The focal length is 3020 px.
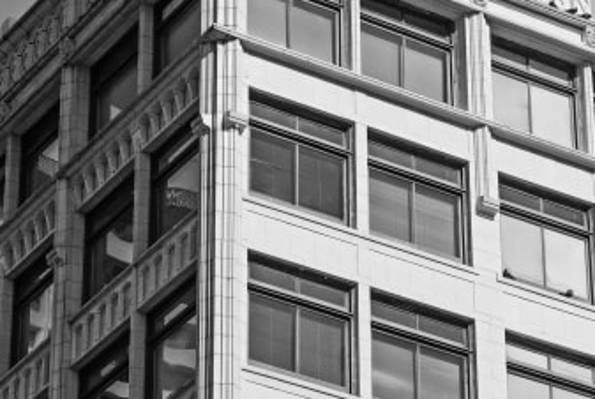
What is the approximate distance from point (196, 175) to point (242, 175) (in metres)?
1.14

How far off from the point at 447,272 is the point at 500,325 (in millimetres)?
1525

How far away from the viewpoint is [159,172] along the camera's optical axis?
60261mm

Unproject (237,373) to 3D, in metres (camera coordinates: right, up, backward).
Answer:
(-1.10, -3.19, -55.57)

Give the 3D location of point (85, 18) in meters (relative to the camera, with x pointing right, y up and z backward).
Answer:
(-4.47, 3.82, -63.90)

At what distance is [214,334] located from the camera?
5595 cm

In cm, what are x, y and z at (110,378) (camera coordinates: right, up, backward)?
(-367, -352, -5965)

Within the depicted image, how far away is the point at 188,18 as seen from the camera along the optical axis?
2400 inches

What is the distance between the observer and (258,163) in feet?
192

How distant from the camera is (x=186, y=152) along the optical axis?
59100mm

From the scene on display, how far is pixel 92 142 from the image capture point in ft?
205

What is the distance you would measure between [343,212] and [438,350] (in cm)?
327

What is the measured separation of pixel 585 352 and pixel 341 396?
22.5 ft

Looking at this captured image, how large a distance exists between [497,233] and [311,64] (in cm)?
530

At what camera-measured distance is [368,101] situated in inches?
2371

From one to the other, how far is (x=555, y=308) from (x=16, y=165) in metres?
12.7

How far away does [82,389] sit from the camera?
6078 cm

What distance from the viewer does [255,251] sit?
57138 mm
